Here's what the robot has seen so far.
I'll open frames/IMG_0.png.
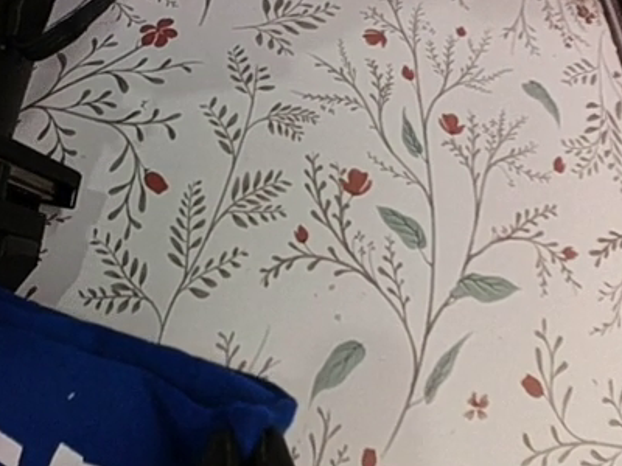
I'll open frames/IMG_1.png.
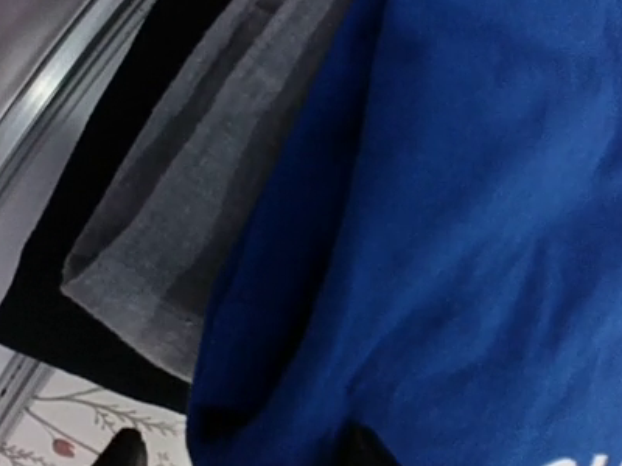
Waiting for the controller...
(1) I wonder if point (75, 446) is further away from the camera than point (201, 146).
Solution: Yes
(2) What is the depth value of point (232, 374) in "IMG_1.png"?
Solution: Roughly 4 in
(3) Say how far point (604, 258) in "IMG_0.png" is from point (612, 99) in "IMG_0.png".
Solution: Roughly 4 in
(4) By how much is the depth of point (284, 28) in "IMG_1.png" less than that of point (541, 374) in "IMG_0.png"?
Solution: 3 in
